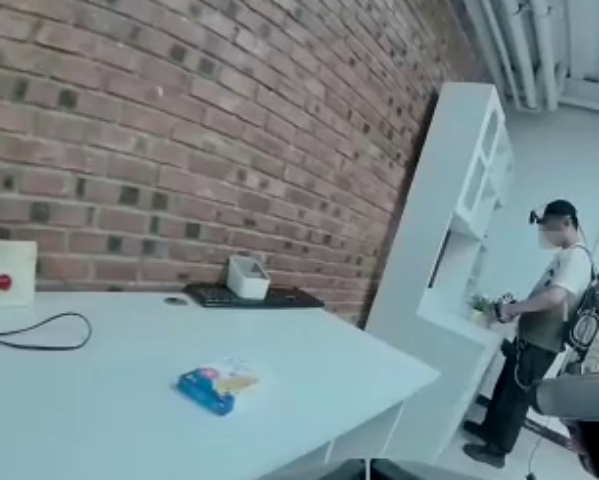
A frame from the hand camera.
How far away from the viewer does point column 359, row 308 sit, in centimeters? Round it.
148 cm
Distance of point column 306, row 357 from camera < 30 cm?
no
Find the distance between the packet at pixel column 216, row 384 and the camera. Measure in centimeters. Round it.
39 cm
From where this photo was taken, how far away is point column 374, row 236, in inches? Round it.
56 in
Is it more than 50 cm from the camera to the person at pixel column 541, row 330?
yes
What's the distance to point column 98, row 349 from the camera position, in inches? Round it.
17 in
